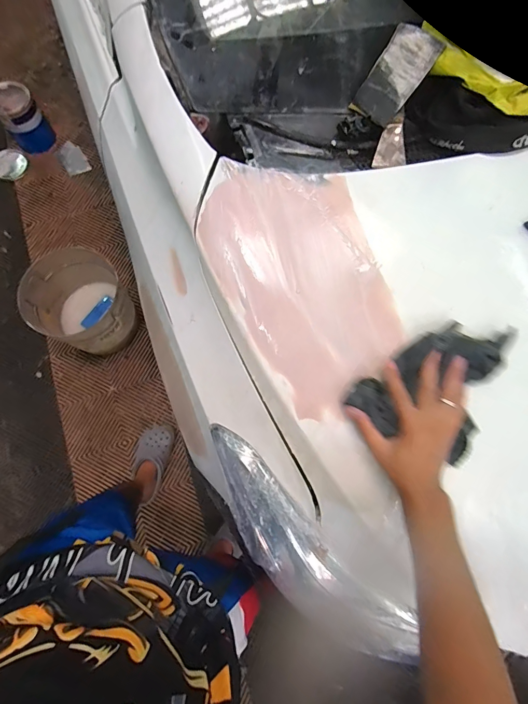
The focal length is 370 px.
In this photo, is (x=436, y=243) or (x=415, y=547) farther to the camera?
(x=436, y=243)

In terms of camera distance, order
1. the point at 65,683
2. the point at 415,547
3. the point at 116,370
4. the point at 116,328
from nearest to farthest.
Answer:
the point at 65,683 < the point at 415,547 < the point at 116,328 < the point at 116,370

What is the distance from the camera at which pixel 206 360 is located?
58.0 centimetres

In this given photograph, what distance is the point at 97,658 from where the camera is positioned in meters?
0.297

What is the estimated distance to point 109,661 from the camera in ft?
0.977

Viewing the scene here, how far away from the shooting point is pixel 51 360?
1.416m

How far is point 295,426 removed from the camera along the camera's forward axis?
1.662ft

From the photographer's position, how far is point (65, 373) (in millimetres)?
1412

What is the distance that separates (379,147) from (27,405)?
1436 mm

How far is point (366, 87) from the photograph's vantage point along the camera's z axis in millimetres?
516

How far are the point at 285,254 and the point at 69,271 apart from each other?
43.02 inches

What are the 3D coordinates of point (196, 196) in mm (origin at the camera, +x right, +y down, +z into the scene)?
(-93, -213, 502)

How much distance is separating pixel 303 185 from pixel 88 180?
1.498 meters

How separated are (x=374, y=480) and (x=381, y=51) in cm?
60.5

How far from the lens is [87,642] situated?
0.305 m

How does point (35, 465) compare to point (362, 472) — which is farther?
point (35, 465)

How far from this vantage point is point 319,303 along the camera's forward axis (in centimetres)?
49.3

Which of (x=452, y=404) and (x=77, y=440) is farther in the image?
(x=77, y=440)

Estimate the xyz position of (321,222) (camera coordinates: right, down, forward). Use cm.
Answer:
(7.8, -17.7, 49.9)

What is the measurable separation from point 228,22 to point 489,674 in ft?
2.630

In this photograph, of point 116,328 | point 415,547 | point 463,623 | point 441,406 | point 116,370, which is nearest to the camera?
point 463,623

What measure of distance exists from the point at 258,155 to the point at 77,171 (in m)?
1.504

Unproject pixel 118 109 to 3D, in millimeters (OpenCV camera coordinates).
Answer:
(-244, -407, 611)
